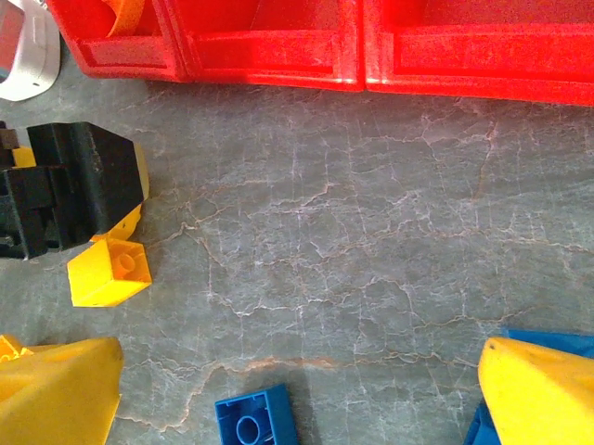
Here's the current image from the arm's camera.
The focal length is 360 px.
Q: At what distance from the camera does the blue lego seen at <256, 422> appear?
A: 32 cm B: 17 cm
A: B: 17 cm
Q: In terms of distance from the camera, does the spot at pixel <526, 235> exceed the spot at pixel <66, 266>?
A: Yes B: No
A: B: No
Q: The spot at pixel <134, 158> or the spot at pixel <141, 118>: which one is farther away from the camera?
A: the spot at pixel <134, 158> B: the spot at pixel <141, 118>
A: B: the spot at pixel <141, 118>
Q: Who is nearer to the camera, the spot at pixel <307, 112> or the spot at pixel <152, 94>?
A: the spot at pixel <307, 112> B: the spot at pixel <152, 94>
A: A: the spot at pixel <307, 112>
